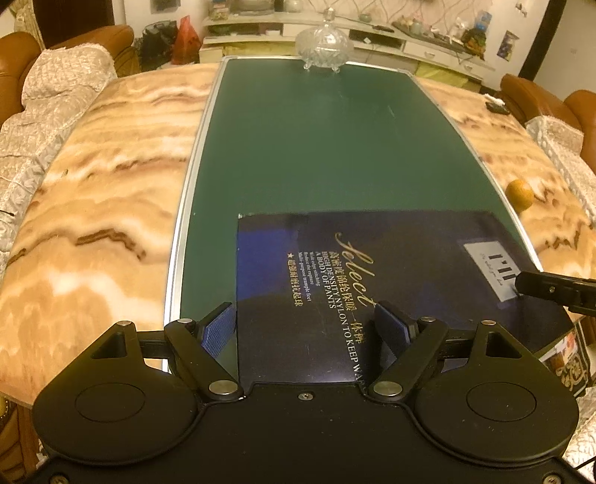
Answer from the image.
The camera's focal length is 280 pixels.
Q1. What's the depth of the red bag in this frame? Not visible? Then just say "n/a".
A1. That's 144.4 centimeters.

Q2. Point to the dark green panel, then give the depth in cm. Not visible? Then just say "n/a".
A2. (328, 149), 44.9 centimeters

